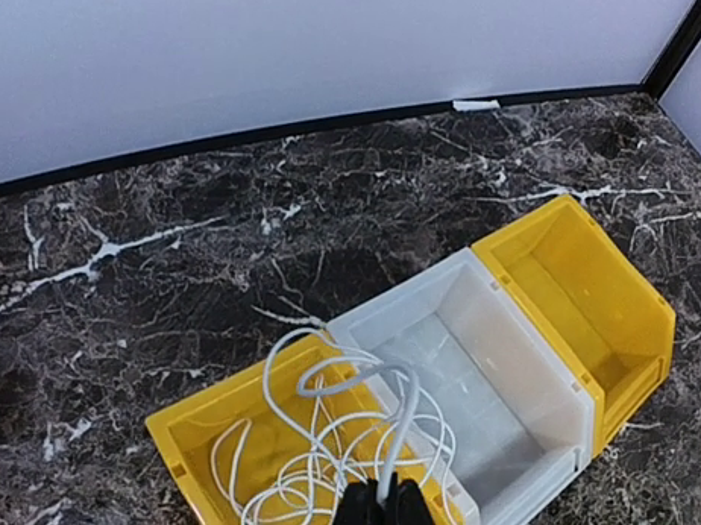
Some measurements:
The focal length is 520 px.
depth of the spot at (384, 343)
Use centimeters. About 39.5 centimeters.
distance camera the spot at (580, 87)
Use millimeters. Estimated at 670 millimeters.
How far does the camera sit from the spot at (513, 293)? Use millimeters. Its depth is about 345 millimeters.
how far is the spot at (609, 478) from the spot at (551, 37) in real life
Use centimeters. About 49.4 centimeters apart.
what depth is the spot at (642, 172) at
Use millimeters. I'd estimate 569 millimeters.
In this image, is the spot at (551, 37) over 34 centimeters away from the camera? yes
